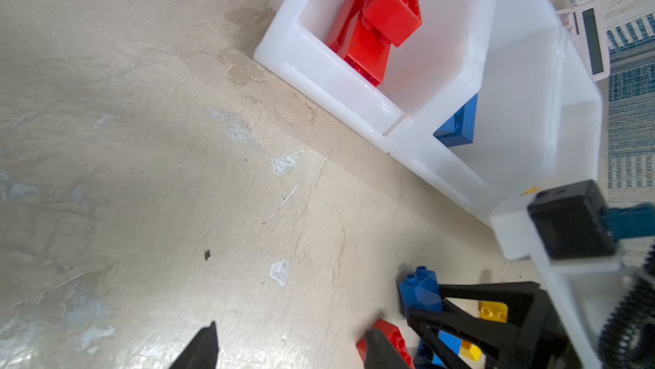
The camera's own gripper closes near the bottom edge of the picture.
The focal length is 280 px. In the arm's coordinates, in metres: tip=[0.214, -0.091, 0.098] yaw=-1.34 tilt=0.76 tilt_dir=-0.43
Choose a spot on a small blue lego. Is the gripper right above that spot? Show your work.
Small blue lego: at (421, 290)
Where the gripper would land: (217, 291)
Gap right in the picture ≈ 0.169 m
Gap up in the picture ≈ -0.017 m
Picture right, in the arm's axes = (cos(yaw), sin(yaw)) = (cos(-1.34), sin(-1.34)) = (0.229, -0.973)
Picture up, in the arm's axes = (-sin(yaw), cos(yaw)) = (0.973, 0.229)
Move = gap right · picture right + gap up · picture up = 0.169 · (0.229, -0.973) + (-0.017) · (0.973, 0.229) = (0.022, -0.168) m
Target = tip + move = (0.214, -0.091) + (0.022, -0.168) = (0.236, -0.259) m
Length of the move = √(0.022² + (-0.168)²) = 0.169 m
Lined up (within 0.02 m)? 0.169 ≥ 0.02, so no
